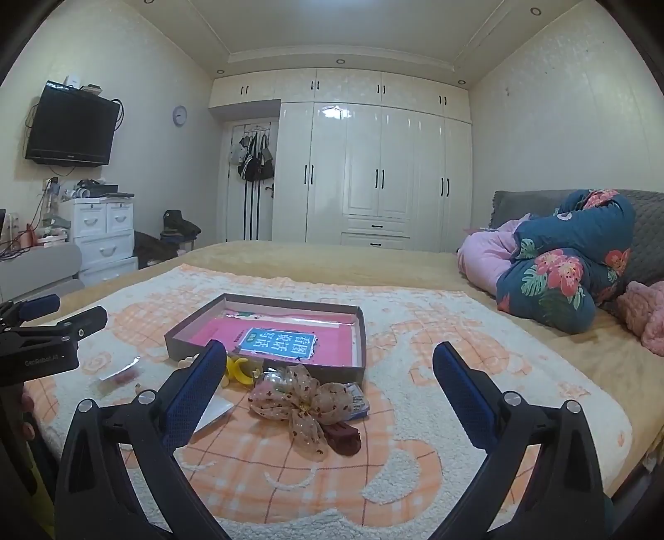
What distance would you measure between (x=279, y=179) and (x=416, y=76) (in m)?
2.188

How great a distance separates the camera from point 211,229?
3.229m

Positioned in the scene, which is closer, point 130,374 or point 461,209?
point 130,374

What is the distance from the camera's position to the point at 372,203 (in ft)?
9.024

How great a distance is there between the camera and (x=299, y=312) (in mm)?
527

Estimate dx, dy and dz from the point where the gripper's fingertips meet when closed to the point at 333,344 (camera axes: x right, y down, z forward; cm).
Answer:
(0.5, 8.7, 30.2)

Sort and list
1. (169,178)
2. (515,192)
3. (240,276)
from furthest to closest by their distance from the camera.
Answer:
(169,178), (515,192), (240,276)

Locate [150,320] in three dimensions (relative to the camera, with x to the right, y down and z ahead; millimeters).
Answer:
(-368, 97, 423)

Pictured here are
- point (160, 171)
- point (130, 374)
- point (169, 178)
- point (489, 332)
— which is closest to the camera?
point (130, 374)

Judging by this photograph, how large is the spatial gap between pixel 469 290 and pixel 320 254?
81.9 centimetres

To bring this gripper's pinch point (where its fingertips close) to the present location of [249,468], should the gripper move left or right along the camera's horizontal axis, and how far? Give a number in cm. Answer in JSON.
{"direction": "left", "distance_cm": 7.2}

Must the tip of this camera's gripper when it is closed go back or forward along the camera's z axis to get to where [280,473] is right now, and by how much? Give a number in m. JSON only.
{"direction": "forward", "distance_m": 0.039}

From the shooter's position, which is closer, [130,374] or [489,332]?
[130,374]

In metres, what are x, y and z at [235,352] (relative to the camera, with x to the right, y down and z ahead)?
(-0.152, 0.127, 0.378)

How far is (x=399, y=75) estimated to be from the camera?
2.363m

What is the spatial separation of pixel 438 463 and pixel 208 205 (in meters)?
3.551

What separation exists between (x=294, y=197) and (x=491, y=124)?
2418mm

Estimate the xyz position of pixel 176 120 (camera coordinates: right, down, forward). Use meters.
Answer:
(-1.625, -1.620, 1.975)

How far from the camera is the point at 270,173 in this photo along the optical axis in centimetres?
314.7

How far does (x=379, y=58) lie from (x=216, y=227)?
10.206 feet

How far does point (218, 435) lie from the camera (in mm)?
202

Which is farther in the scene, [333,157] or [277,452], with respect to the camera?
[333,157]

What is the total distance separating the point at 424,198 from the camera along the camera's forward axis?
2.698 metres

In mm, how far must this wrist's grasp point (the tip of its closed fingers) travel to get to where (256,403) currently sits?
162

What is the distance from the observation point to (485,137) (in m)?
2.184

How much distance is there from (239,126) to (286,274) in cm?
324.9

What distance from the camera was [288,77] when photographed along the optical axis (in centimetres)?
242.2
